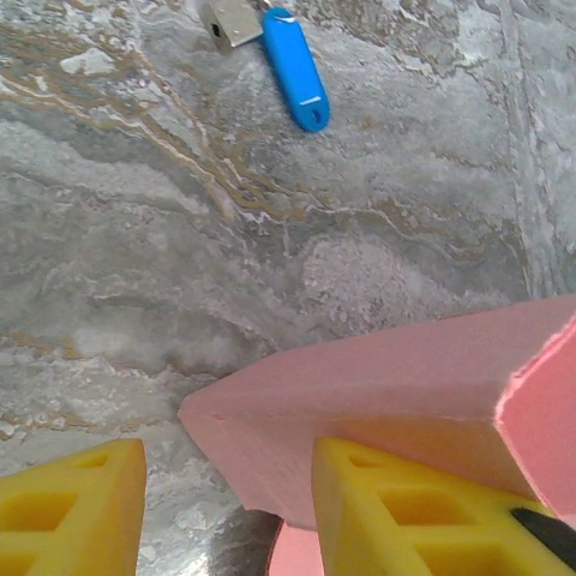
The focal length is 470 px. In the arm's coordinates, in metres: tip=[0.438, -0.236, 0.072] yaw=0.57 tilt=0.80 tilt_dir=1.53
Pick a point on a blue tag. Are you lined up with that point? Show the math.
Blue tag: at (291, 57)
Going straight down, the gripper lands at: (136, 437)
Error right in the image ~ 0.054 m
Error up in the image ~ 0.138 m
Image right, in the arm's axes = (cos(yaw), sin(yaw)) = (cos(0.57), sin(0.57)) = (0.842, 0.540)
Image up, in the arm's axes = (-sin(yaw), cos(yaw)) = (-0.540, 0.842)
Move = error right * image right + error up * image up = 0.054 * (0.842, 0.540) + 0.138 * (-0.540, 0.842) = (-0.029, 0.145) m
Target = tip + move = (0.438, -0.236) + (-0.029, 0.145) = (0.409, -0.091) m
Length of the move = sqrt((-0.029)**2 + 0.145**2) = 0.148 m
Lined up (within 0.02 m)? 0.148 >= 0.02, so no
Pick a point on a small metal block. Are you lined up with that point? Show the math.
Small metal block: at (232, 23)
Going straight down, the gripper lands at: (136, 437)
Error right in the image ~ 0.026 m
Error up in the image ~ 0.140 m
Image right, in the arm's axes = (cos(yaw), sin(yaw)) = (cos(0.57), sin(0.57)) = (0.842, 0.540)
Image up, in the arm's axes = (-sin(yaw), cos(yaw)) = (-0.540, 0.842)
Move = error right * image right + error up * image up = 0.026 * (0.842, 0.540) + 0.140 * (-0.540, 0.842) = (-0.054, 0.132) m
Target = tip + move = (0.438, -0.236) + (-0.054, 0.132) = (0.384, -0.104) m
Length of the move = sqrt((-0.054)**2 + 0.132**2) = 0.143 m
Lined up (within 0.02 m)? 0.143 >= 0.02, so no
